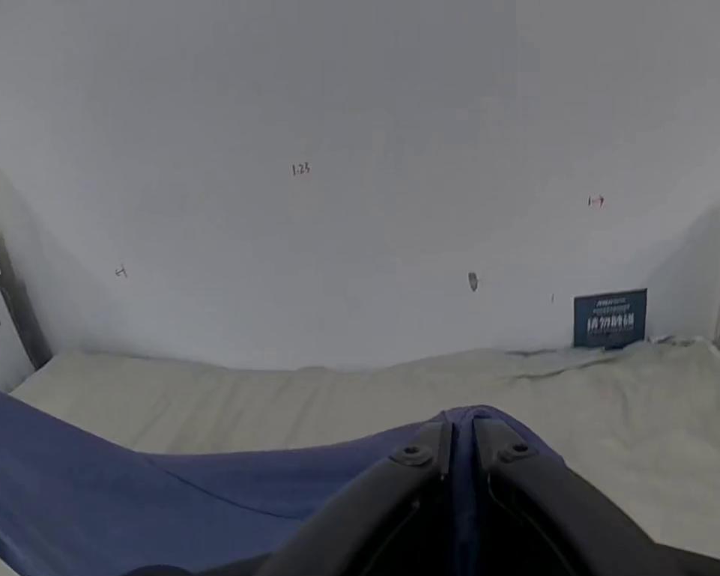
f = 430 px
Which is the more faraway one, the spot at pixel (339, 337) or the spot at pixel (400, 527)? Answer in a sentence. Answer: The spot at pixel (339, 337) is more distant.
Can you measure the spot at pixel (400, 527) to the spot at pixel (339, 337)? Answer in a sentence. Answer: The distance is about 973 millimeters.
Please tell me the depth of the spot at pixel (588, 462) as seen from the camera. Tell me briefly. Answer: Maybe 574 millimeters.
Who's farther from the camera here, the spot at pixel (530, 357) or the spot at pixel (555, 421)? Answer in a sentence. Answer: My answer is the spot at pixel (530, 357).
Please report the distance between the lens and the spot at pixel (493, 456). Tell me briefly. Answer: About 85 millimeters from the camera.
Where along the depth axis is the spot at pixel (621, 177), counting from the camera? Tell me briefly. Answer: Roughly 726 millimeters.
